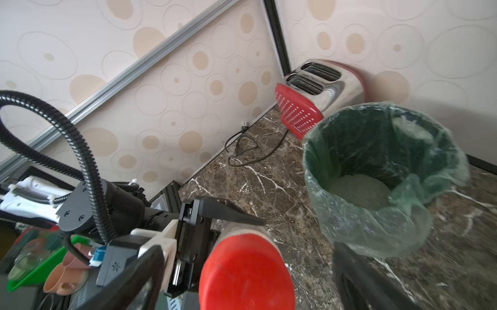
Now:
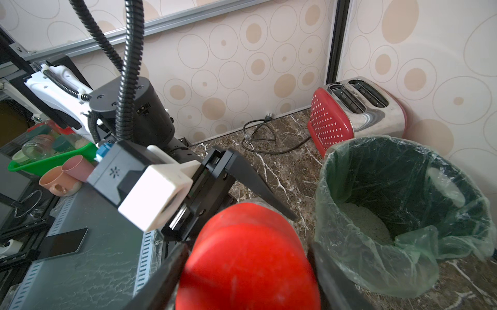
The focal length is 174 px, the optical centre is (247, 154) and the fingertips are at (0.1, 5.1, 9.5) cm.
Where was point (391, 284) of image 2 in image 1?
[397, 244]
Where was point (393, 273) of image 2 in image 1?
[395, 233]
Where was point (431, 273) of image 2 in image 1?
[425, 219]
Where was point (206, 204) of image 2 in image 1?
[196, 249]
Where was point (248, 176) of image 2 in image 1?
[219, 211]
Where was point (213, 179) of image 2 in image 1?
[193, 227]
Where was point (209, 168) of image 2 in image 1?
[185, 220]
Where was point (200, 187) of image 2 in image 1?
[185, 239]
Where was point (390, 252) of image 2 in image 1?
[386, 214]
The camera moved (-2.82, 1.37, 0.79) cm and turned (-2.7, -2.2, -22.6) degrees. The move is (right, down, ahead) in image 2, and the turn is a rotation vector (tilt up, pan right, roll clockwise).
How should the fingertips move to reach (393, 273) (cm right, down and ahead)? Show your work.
In image 1: (395, 233)
Lens distortion: small
Without the rotation = (395, 233) rotated by (2.7, 2.2, 22.6) degrees = (362, 277)
Parallax in x = 362 - 393 = -31 px
Pixels from centre = 362 - 247 = 115 px
Depth = (focal length * move right - pixels from centre * move ahead) / parallax = (174 * (-2.82) - 115 * 0.79) / (-31) = (-490.68 - 90.85) / (-31) = -581.53 / (-31) = 18.8 cm
Right of the camera ≈ 15.9 cm
Down from the camera ≈ 12.1 cm
From the fingertips = (right, down, depth) - fingertips = (15.9, 12.1, 18.8) - (0.1, 5.1, 9.5) = (15.8, 7.0, 9.3) cm
Between the fingers? no
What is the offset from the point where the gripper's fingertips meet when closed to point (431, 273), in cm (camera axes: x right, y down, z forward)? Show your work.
In image 1: (425, 219)
Lens distortion: small
Without the rotation = (425, 219) rotated by (2.7, 2.2, 22.6) degrees = (396, 277)
Parallax in x = 396 - 431 = -35 px
Pixels from centre = 396 - 247 = 149 px
Depth = (focal length * move right - pixels from centre * move ahead) / parallax = (174 * (-2.82) - 149 * 0.79) / (-35) = (-490.68 - 117.71) / (-35) = -608.39 / (-35) = 17.4 cm
Right of the camera ≈ 18.5 cm
Down from the camera ≈ 11.3 cm
From the fingertips = (right, down, depth) - fingertips = (18.5, 11.3, 17.4) - (0.1, 5.1, 9.5) = (18.4, 6.2, 7.9) cm
Between the fingers? no
